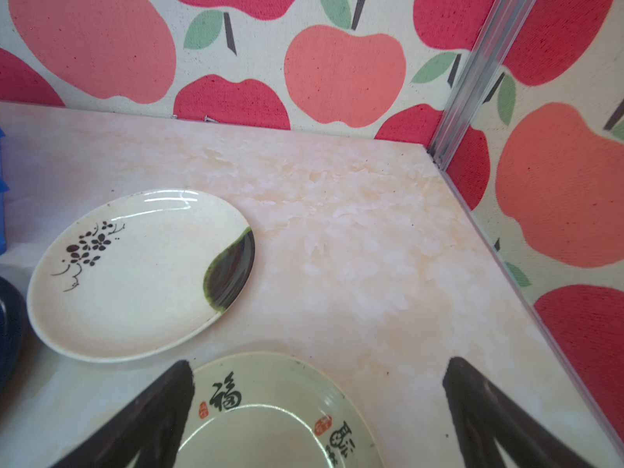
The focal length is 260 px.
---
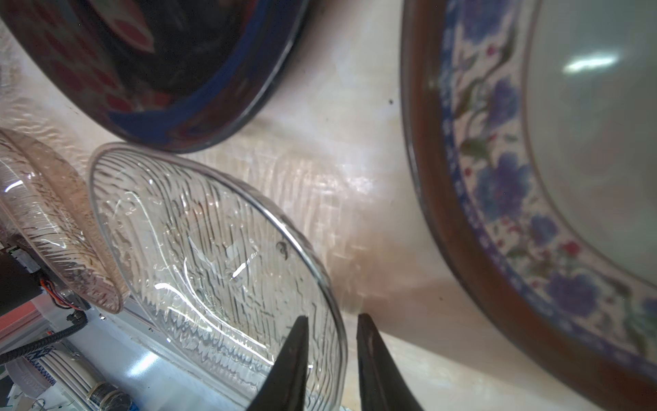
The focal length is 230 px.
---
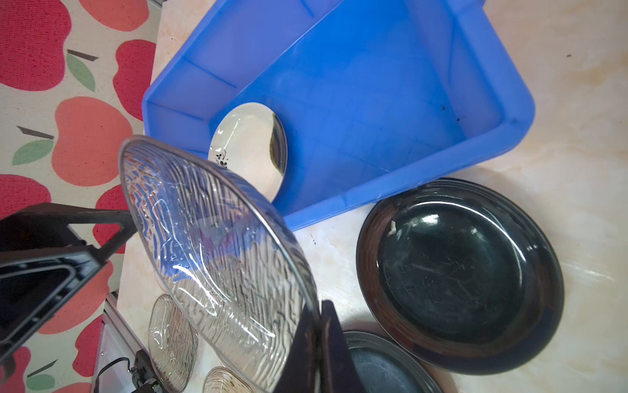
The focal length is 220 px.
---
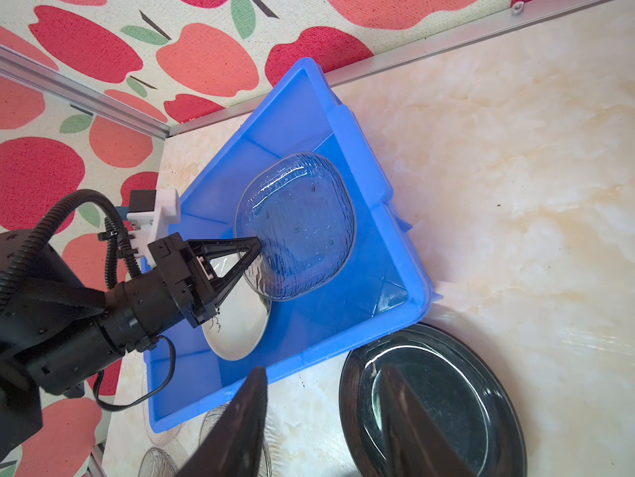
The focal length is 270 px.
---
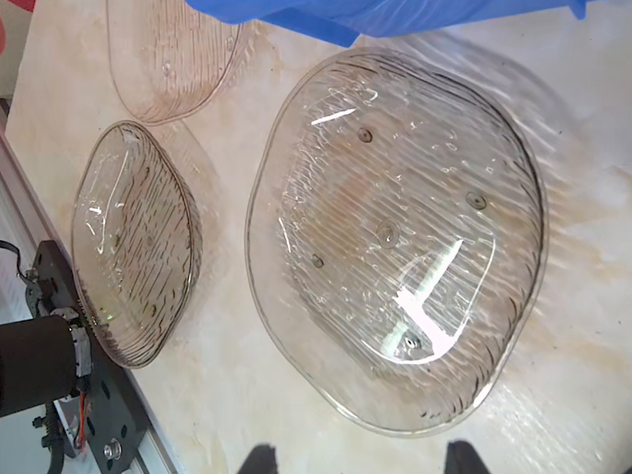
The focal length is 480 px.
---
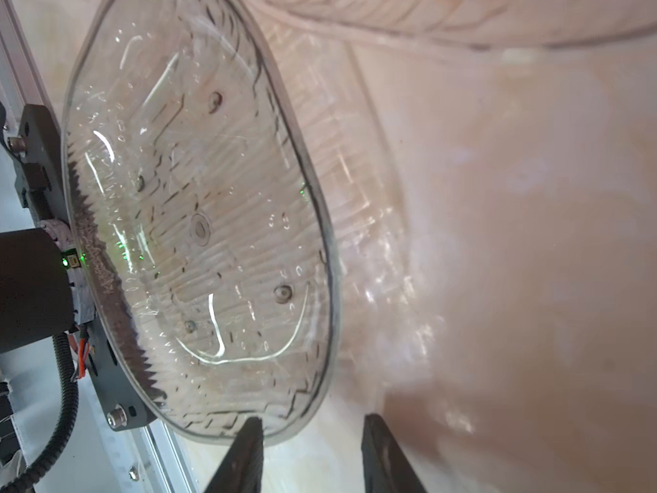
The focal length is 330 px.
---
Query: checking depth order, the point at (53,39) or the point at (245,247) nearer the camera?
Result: The point at (245,247).
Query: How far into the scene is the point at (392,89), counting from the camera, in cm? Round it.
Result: 8 centimeters.
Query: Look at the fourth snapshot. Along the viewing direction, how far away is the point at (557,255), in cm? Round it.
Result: 20 centimeters.
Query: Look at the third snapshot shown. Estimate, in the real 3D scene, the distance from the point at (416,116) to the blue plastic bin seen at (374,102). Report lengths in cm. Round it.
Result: 5 centimeters.
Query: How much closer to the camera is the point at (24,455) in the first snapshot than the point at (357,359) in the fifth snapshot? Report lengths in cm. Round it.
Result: 10 centimeters.
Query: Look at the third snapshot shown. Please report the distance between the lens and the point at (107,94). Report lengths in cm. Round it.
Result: 51 centimeters.
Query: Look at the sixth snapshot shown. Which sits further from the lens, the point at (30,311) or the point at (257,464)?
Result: The point at (30,311).
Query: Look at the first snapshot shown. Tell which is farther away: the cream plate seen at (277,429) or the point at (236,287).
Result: The point at (236,287).
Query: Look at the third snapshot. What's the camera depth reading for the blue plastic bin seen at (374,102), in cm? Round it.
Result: 24 centimeters.
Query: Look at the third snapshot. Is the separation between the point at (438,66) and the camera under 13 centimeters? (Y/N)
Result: N.
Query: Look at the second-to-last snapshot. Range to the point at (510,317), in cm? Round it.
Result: 19 centimeters.
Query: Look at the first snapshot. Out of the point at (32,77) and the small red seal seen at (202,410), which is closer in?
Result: The small red seal seen at (202,410).
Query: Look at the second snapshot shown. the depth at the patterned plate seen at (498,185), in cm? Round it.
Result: 5 centimeters.
